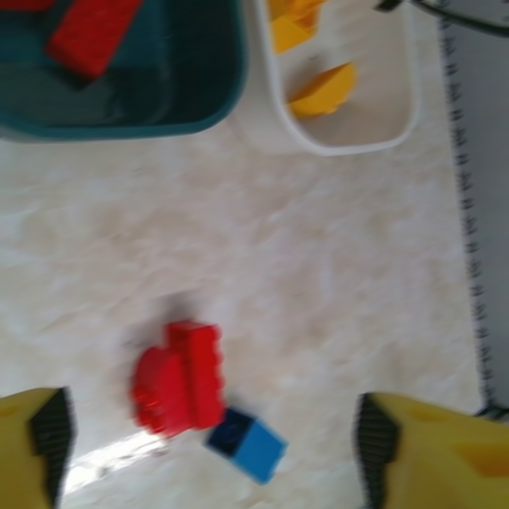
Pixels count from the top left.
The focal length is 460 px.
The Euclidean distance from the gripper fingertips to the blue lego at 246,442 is 0.233 metres.
